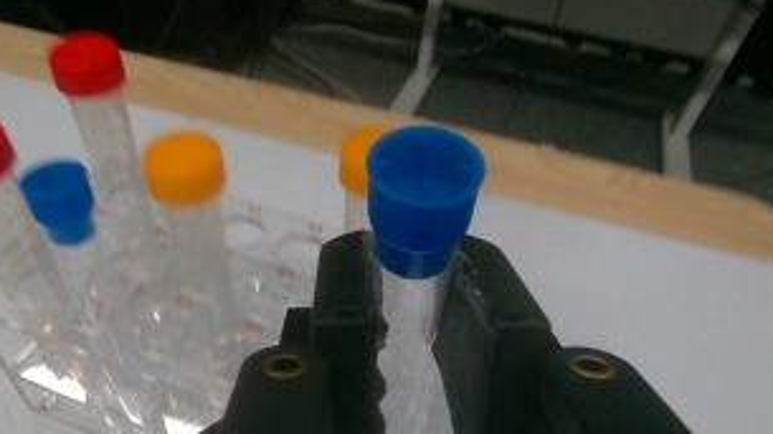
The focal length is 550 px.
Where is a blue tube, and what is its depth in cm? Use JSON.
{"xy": [421, 219], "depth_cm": 6.4}
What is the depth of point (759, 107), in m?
1.754
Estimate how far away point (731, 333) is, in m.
0.271
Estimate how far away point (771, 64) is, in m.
1.747
